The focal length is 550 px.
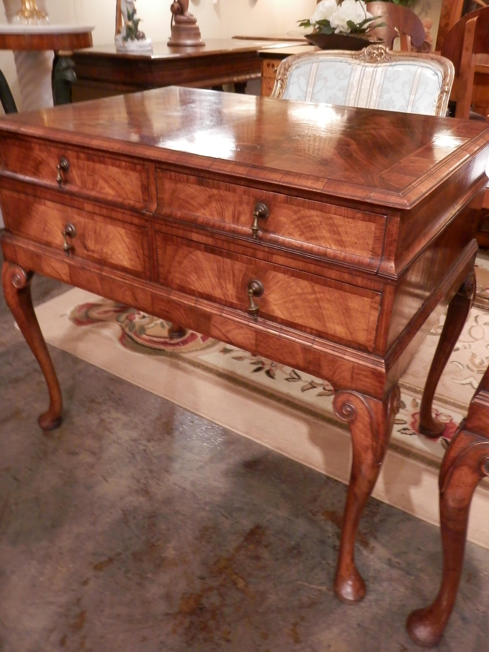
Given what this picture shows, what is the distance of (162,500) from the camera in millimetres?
1495

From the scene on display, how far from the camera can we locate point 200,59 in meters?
2.96

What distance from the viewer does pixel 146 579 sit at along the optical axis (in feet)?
4.22

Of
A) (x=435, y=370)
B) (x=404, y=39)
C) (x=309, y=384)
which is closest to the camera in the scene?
(x=435, y=370)

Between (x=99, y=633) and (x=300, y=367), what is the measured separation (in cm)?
71

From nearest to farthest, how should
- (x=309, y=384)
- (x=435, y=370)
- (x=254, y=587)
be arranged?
(x=254, y=587)
(x=435, y=370)
(x=309, y=384)

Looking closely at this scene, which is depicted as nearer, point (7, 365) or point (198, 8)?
point (7, 365)

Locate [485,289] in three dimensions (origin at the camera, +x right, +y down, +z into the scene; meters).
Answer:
(1.12, -0.17, 2.53)

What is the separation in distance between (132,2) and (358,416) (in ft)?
8.84

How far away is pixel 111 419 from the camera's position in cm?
179

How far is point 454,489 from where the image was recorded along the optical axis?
0.97 metres

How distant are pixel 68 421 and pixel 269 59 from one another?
236cm

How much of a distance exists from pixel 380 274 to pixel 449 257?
0.41 m

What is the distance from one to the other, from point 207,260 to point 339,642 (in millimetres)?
831

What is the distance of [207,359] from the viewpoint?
2081mm

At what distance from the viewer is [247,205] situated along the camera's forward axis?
973mm

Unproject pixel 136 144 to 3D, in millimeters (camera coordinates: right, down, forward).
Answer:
(-212, -356, 1069)

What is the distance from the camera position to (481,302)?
243 centimetres

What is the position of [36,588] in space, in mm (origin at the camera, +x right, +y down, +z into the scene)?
(-469, 593, 1268)

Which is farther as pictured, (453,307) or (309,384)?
(309,384)

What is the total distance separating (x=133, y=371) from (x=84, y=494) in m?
0.58

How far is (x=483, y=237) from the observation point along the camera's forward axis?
2.94 metres

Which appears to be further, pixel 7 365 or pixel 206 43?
pixel 206 43
